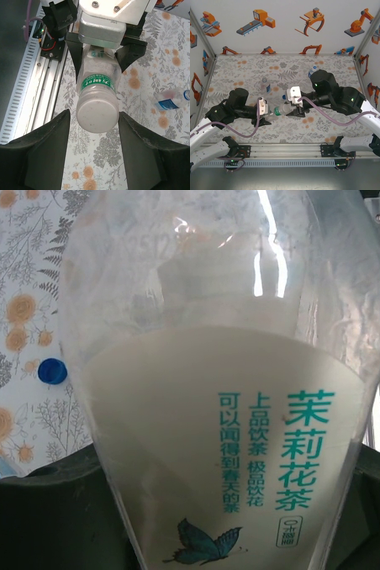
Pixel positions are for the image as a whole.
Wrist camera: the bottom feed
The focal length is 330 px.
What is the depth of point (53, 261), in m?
0.43
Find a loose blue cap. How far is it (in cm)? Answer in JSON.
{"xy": [49, 371], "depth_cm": 38.8}
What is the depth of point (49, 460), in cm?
37.4
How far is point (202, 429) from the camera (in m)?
0.04
